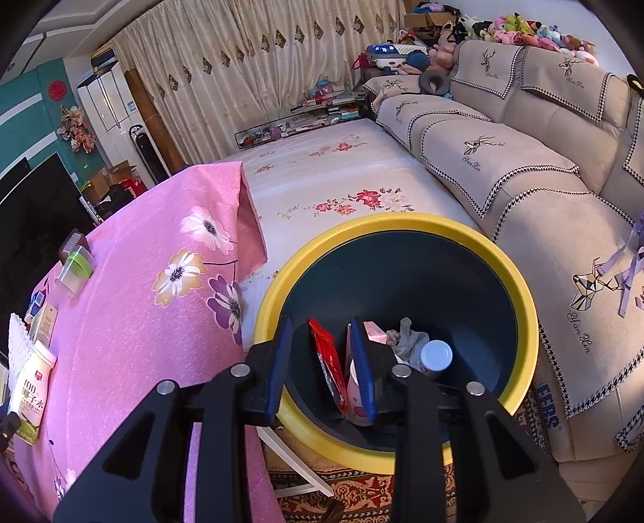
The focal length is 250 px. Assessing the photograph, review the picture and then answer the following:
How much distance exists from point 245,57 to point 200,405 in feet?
9.427

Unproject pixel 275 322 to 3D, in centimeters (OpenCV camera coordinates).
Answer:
(-3.8, 5.1, 20.8)

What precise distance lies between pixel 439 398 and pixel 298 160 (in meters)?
1.743

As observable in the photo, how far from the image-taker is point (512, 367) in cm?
13.2

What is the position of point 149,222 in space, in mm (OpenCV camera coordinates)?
(-247, -59, 296)

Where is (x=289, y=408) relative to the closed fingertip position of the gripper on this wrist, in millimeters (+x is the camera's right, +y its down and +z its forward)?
(-22, 64, 20)

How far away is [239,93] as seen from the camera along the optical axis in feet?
6.925

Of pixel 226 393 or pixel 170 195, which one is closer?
pixel 226 393

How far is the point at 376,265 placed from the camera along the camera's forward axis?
0.915 feet

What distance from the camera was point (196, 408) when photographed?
62 millimetres

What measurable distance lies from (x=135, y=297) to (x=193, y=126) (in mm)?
2806

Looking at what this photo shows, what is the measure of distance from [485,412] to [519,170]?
85.5 cm

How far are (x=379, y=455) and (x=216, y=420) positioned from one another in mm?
117

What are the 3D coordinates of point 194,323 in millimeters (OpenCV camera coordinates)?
(-94, 45, 166)

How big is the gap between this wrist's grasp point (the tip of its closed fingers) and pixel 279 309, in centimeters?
9.5

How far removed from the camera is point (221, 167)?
0.351 metres

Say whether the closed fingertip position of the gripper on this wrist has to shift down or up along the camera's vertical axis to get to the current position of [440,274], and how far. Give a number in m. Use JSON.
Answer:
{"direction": "up", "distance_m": 0.023}

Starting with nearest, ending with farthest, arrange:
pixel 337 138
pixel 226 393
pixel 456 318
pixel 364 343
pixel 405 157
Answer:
pixel 226 393 < pixel 364 343 < pixel 456 318 < pixel 405 157 < pixel 337 138

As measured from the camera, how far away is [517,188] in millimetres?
549

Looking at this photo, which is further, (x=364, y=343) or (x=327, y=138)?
(x=327, y=138)

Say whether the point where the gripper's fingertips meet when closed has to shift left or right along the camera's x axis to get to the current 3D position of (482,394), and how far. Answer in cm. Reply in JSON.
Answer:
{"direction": "right", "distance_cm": 5.4}

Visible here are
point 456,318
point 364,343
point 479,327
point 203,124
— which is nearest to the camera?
point 364,343

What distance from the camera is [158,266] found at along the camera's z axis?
0.728 feet

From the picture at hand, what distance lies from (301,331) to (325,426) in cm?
10.5

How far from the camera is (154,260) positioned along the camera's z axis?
23.0cm

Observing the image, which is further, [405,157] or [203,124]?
[203,124]

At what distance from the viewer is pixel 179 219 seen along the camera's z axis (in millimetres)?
263
